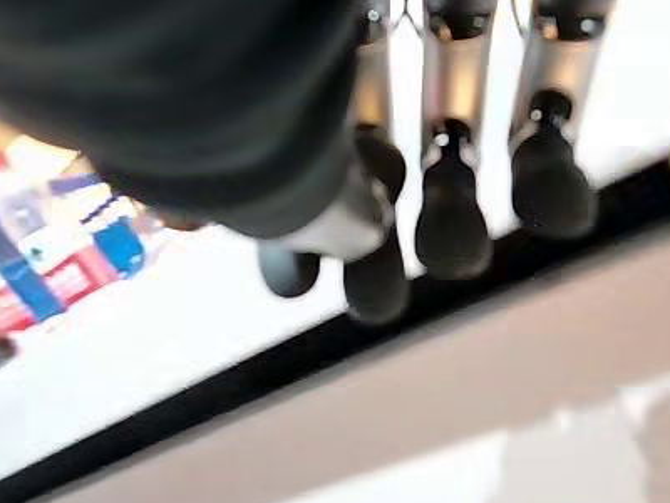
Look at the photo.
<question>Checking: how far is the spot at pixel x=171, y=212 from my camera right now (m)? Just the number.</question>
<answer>0.069</answer>
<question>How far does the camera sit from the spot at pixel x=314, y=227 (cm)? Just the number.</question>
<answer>8.7</answer>
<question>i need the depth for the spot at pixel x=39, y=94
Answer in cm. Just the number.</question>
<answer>5.1</answer>
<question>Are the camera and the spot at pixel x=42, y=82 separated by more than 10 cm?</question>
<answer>no</answer>
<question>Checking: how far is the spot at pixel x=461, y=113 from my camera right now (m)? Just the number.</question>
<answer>0.122</answer>
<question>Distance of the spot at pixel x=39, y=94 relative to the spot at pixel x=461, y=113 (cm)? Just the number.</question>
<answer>9.2</answer>
